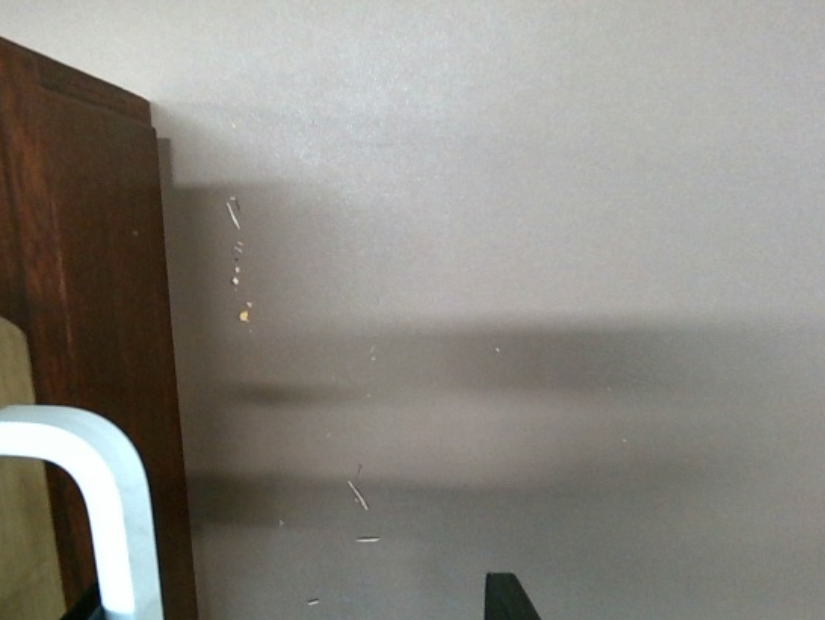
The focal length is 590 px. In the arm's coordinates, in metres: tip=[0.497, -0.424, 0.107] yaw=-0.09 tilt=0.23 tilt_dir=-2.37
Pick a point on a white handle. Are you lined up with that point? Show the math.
White handle: pixel (79, 440)
Spot straight below the gripper: (367, 428)
Offset right in the picture ≈ -0.042 m
Offset up in the picture ≈ 0.055 m, ignoring height (the point only appears below the landing spot because of the viewpoint)
Picture right, in the arm's axes = (cos(yaw), sin(yaw)) = (cos(-0.09), sin(-0.09)) = (0.996, -0.090)
Picture up, in the arm's axes = (-sin(yaw), cos(yaw)) = (0.090, 0.996)
Move = offset right × picture right + offset up × picture up = -0.042 × (0.996, -0.090) + 0.055 × (0.090, 0.996) = (-0.037, 0.059) m
Target = tip + move = (0.497, -0.424) + (-0.037, 0.059) = (0.460, -0.365) m
Distance to move = √((-0.037)² + 0.059²) = 0.070 m
Lined up (within 0.02 m)? 0.070 ≥ 0.02, so no
